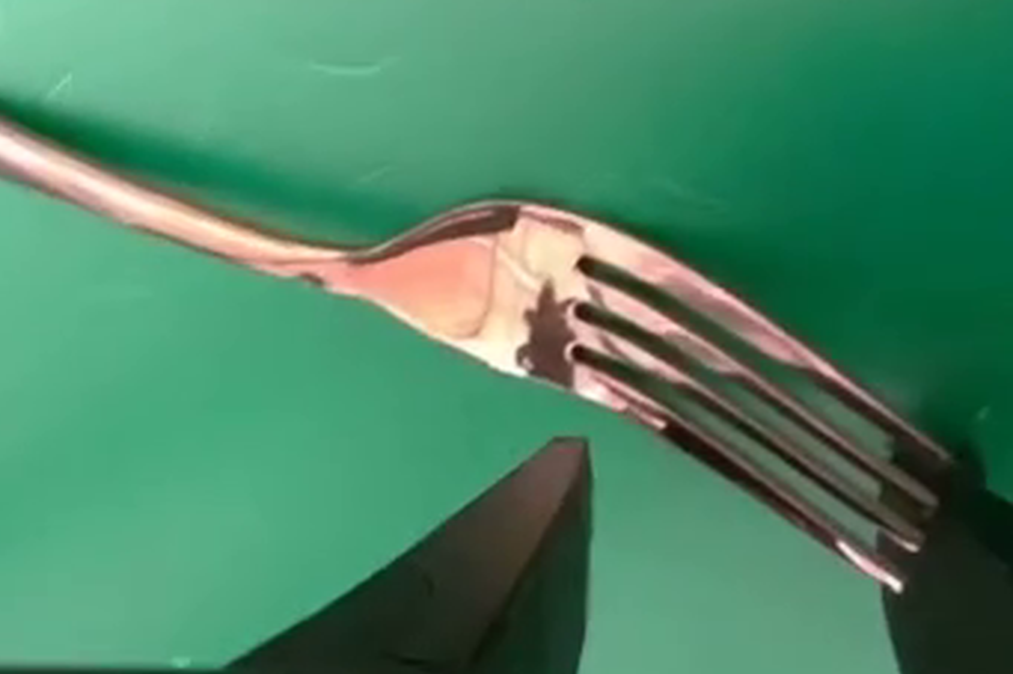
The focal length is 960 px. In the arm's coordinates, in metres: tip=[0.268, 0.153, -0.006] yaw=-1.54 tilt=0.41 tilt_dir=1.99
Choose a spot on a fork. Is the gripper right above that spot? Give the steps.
Fork: pixel (512, 280)
Where the gripper would land: (738, 465)
Gap right in the picture ~ -0.025 m
Gap up in the picture ~ 0.020 m
Picture right, in the arm's axes = (cos(yaw), sin(yaw)) = (cos(-1.54), sin(-1.54)) = (0.031, -1.000)
Picture up, in the arm's axes = (-sin(yaw), cos(yaw)) = (1.000, 0.031)
Move = gap right * picture right + gap up * picture up = -0.025 * (0.031, -1.000) + 0.020 * (1.000, 0.031) = (0.019, 0.026) m
Target = tip + move = (0.268, 0.153) + (0.019, 0.026) = (0.287, 0.179) m
Distance to move = sqrt(0.019**2 + 0.026**2) = 0.032 m
Lined up (within 0.02 m)? 0.032 >= 0.02, so no
